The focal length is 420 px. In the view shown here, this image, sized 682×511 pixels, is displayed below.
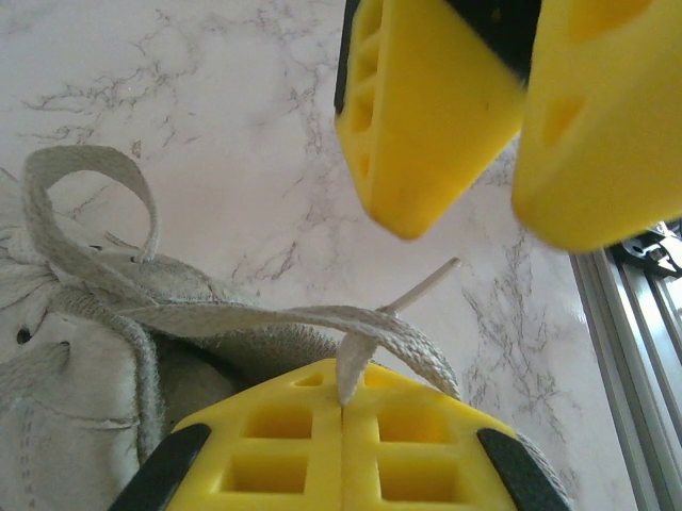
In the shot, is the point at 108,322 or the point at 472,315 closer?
the point at 108,322

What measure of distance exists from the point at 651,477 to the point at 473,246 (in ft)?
0.54

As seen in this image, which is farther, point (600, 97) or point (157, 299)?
point (157, 299)

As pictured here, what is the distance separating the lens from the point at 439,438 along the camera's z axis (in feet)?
0.23

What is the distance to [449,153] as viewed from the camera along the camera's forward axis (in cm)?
10.0

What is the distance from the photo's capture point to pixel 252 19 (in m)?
0.36

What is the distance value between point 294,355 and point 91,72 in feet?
0.84

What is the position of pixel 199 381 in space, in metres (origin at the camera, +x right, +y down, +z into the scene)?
(-0.038, 0.034, 0.111)

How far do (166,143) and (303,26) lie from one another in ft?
0.70

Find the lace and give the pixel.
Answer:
(278, 317)

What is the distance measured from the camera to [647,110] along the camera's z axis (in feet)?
0.14

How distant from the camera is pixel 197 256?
21.3 cm

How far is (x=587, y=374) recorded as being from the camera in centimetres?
25.7

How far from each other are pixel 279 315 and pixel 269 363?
32 mm

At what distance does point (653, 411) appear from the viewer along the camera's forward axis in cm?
25.7

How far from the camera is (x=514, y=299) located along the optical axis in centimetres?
27.3

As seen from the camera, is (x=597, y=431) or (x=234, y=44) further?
(x=234, y=44)

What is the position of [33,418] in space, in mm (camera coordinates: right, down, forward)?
(-56, 30, 76)
